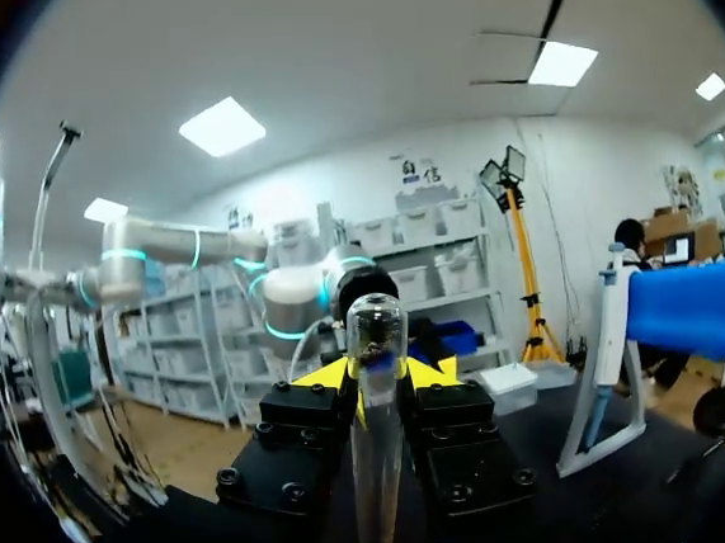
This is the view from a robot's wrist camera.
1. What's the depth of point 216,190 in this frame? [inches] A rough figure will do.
approximately 114 in
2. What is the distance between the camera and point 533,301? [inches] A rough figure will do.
approximately 60 in
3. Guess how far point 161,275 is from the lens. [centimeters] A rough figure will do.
approximately 278 cm
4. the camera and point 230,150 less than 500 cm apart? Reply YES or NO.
YES
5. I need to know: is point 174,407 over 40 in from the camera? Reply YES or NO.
YES
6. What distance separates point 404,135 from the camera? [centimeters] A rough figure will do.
approximately 243 cm
